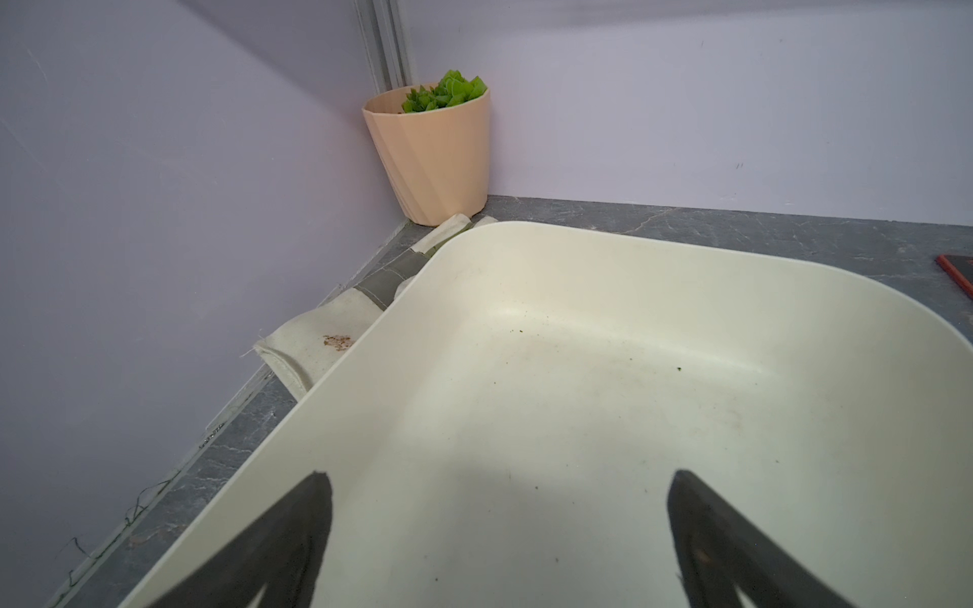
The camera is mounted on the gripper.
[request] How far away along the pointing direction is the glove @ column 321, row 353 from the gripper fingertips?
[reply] To be level with the glove @ column 321, row 353, the gripper must still advance 15.3 cm.
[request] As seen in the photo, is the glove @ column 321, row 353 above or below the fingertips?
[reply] The glove @ column 321, row 353 appears above the fingertips in the photo.
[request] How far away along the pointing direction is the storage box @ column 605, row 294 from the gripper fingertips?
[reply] To be level with the storage box @ column 605, row 294, the gripper must still advance 15.5 cm.
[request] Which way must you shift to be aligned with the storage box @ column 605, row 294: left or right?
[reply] Aligning the TCP with the storage box @ column 605, row 294 requires a shift to the right.
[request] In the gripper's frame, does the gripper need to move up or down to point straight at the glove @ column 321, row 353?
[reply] To aim directly at the glove @ column 321, row 353, the end effector must shift, in its own frame, down.
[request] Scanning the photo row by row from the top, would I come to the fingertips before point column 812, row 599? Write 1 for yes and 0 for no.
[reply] 1.
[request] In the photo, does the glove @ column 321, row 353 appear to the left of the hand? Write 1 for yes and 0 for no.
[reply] 1
